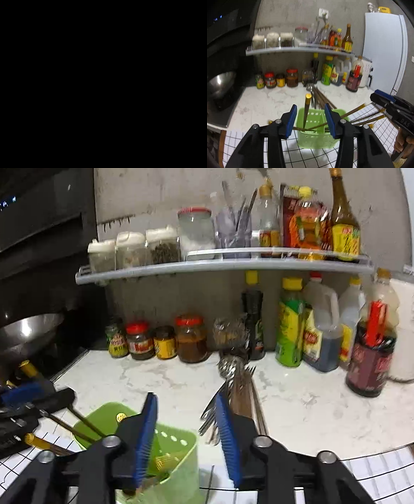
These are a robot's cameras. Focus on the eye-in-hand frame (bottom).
the steel wok near column 20, row 333 observed depth (m): 0.637
range the grey shelf near column 218, row 265 to the spot at pixel column 273, row 254 (m): 0.137
camera-to-spot at pixel column 265, row 256 distance (m): 0.483
depth at the grey shelf near column 218, row 265 (m): 0.478
